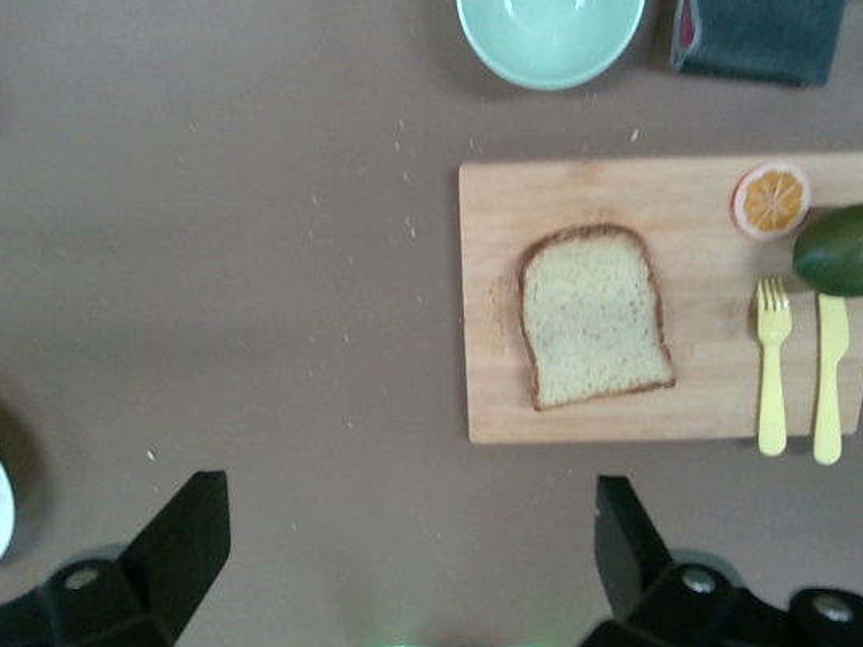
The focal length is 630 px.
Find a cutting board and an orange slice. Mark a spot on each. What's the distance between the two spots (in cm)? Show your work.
Cutting board: at (675, 200), depth: about 46.4 cm
Orange slice: at (772, 195), depth: about 45.6 cm
Gap in the image plane: about 6.9 cm
Depth gap = 46.4 - 45.6 = 0.8 cm
Straight-line distance = sqrt(gap in the image plane^2 + depth gap^2) = sqrt(6.9^2 + 0.8^2) = 6.9 cm
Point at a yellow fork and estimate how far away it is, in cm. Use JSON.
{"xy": [772, 300], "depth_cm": 47.8}
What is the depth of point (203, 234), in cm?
49.7
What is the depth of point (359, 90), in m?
0.460
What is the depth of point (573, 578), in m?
0.589
